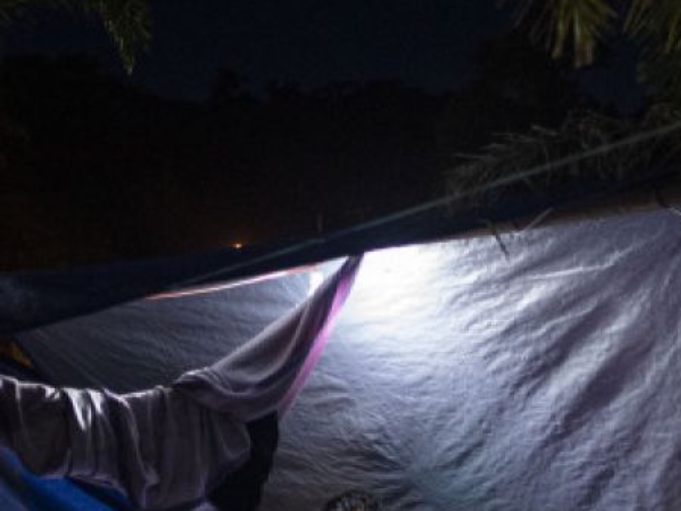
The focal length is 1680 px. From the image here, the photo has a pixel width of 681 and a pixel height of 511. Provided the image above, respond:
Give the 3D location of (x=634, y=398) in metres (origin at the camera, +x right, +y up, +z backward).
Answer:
(1.37, -0.67, -8.12)

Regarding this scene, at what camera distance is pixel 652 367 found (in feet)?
26.3

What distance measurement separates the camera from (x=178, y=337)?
962 cm

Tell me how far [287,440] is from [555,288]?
7.00 feet

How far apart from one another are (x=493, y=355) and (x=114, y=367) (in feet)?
8.15

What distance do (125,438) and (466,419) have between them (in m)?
2.15

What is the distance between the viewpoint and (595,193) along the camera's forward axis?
6.17 meters

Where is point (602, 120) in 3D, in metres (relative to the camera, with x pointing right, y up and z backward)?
(0.94, 0.49, -6.23)

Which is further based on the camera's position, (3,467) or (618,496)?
(3,467)

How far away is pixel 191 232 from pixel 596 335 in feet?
77.3

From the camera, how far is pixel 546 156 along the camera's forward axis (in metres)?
6.30

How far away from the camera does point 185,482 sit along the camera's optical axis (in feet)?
25.1

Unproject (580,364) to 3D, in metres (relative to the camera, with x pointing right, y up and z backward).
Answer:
(1.14, -0.52, -8.25)

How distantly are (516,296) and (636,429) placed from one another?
845 millimetres

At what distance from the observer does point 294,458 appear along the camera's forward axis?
9.64m

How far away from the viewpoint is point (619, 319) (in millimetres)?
8083

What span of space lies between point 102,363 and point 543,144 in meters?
4.28

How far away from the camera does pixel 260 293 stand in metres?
9.24

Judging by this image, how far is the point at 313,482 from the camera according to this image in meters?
9.61

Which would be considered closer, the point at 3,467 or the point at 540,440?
the point at 540,440
